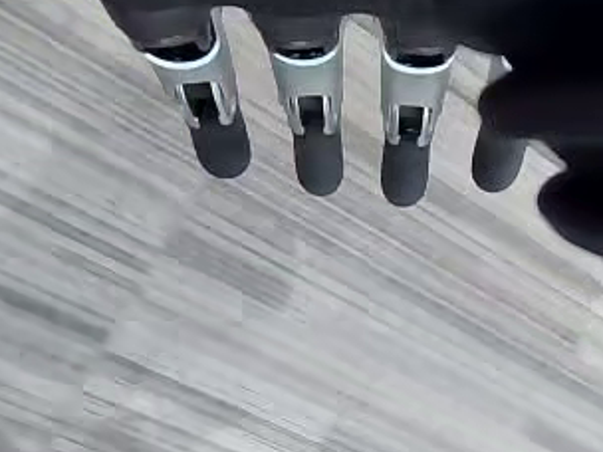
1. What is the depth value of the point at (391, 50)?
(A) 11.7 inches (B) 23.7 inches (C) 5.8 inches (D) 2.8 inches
C
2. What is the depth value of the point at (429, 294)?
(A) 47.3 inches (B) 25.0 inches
B
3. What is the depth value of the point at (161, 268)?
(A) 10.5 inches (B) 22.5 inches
B
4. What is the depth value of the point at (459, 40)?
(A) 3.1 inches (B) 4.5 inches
A
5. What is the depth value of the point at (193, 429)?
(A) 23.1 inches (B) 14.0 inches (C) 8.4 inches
A
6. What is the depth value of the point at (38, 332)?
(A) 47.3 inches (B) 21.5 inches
B
